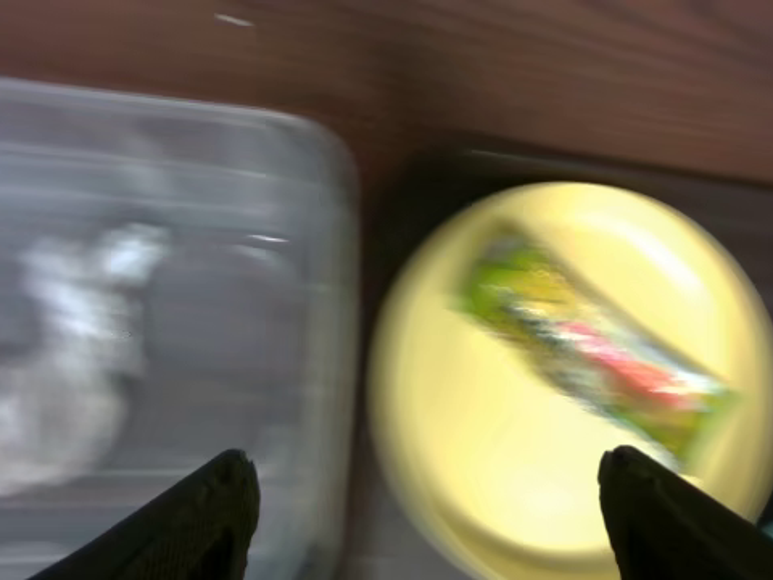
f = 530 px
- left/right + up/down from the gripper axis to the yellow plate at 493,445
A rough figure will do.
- 1 in right, 4 in down.
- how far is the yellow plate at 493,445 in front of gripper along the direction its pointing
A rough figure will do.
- 5 in.
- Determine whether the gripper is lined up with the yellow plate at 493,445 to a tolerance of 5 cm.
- No.
